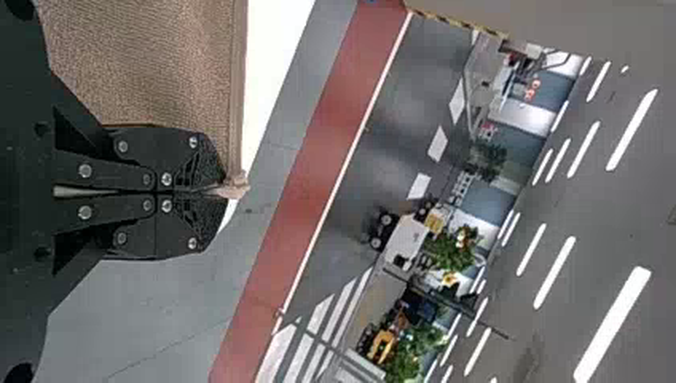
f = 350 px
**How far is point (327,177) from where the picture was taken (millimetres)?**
2830 millimetres.

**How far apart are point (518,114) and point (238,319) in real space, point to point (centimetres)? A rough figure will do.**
1373 centimetres.

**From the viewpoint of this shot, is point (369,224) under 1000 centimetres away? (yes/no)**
Yes.

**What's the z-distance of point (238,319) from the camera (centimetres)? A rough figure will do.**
248 centimetres.

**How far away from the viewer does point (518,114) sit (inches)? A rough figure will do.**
523 inches.

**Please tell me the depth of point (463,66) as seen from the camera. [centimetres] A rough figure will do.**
598 centimetres.

